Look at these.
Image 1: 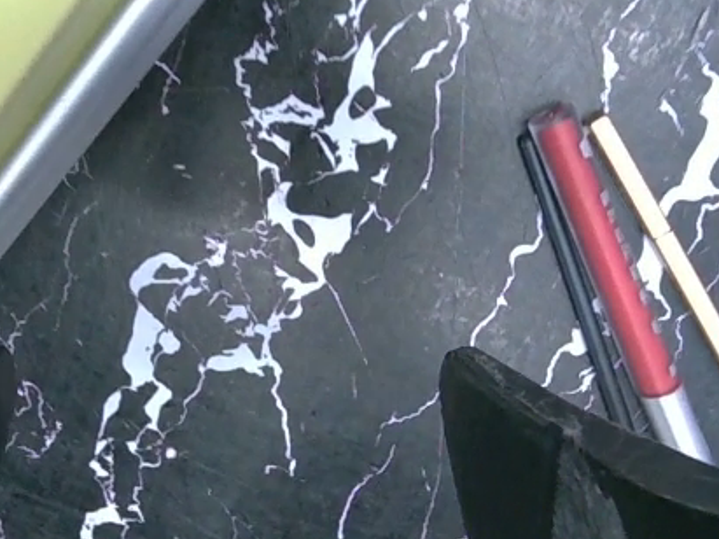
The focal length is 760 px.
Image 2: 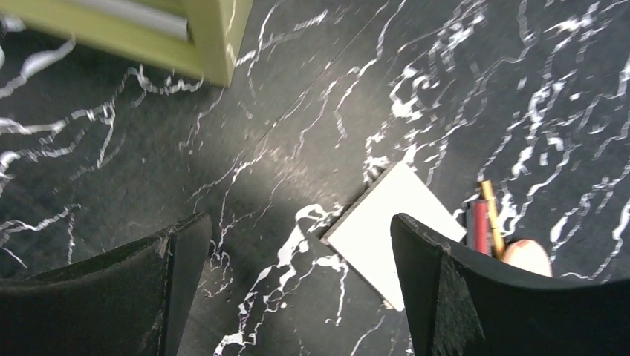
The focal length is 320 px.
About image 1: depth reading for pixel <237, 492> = 269mm
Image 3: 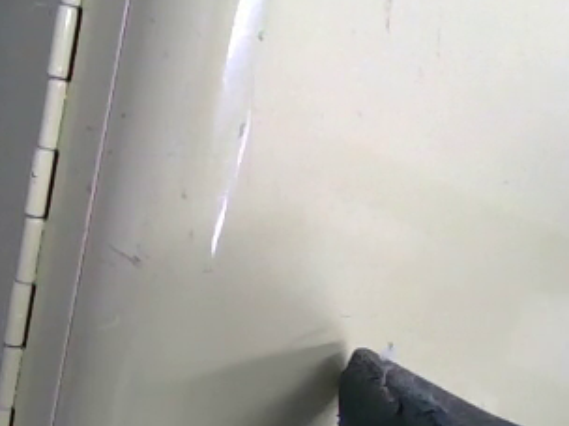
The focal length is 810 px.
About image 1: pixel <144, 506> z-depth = 271mm
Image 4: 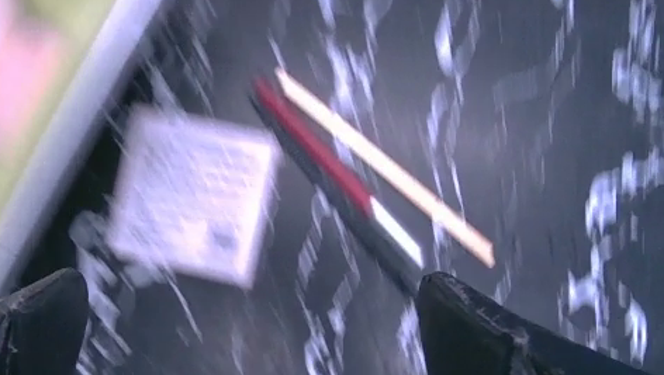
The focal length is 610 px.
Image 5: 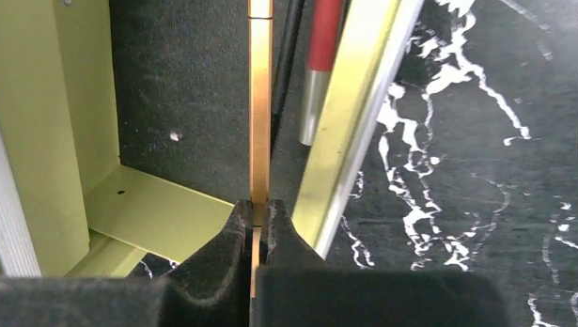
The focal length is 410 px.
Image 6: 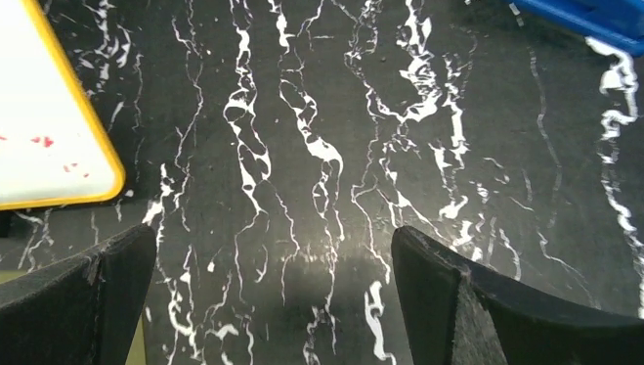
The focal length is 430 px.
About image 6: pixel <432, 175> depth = 317mm
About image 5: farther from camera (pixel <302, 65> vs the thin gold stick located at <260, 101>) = pixel <302, 65>
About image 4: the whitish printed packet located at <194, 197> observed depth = 332mm
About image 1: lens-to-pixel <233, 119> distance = 223mm
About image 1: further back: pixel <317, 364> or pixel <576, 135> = pixel <317, 364>
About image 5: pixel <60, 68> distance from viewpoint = 153mm
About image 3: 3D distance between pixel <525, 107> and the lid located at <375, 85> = 40mm
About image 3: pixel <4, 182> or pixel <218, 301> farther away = pixel <4, 182>
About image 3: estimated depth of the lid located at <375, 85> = 144mm
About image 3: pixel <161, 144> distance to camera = 123mm
